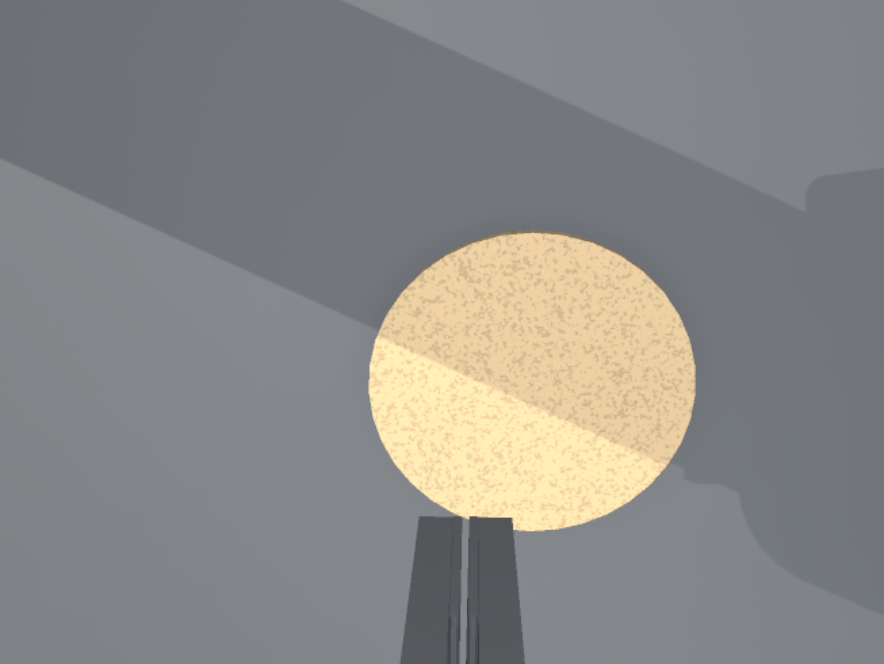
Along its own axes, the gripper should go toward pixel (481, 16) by 0.3 cm to the right and 7.2 cm up.
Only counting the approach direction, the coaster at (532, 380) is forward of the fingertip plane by 11.6 cm.
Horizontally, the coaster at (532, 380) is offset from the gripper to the right.
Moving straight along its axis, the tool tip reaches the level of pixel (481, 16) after 12.0 cm.
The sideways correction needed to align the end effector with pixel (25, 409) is 13.5 cm to the left.
